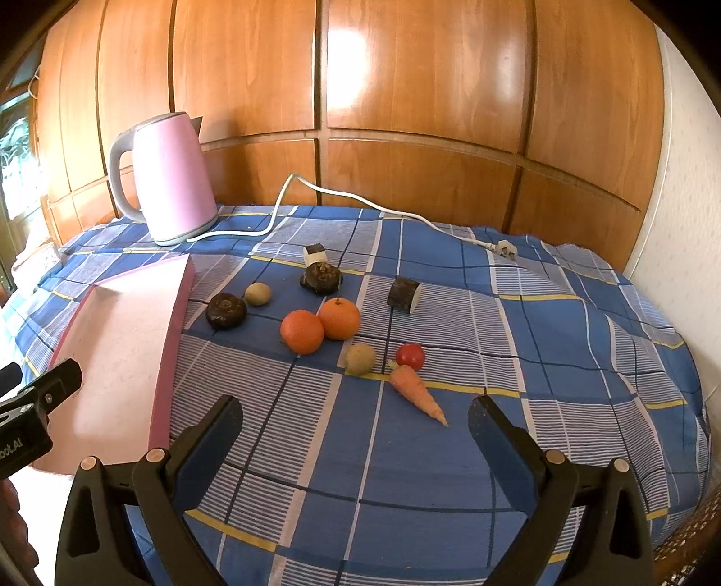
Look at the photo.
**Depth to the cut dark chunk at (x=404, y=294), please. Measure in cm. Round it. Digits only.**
28

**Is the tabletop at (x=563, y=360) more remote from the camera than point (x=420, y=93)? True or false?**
False.

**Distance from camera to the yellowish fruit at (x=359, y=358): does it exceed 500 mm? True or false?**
False.

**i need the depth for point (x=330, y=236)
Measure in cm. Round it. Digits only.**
43

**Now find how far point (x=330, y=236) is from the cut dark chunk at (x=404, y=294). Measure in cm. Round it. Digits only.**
20

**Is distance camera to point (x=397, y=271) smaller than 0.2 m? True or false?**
False.

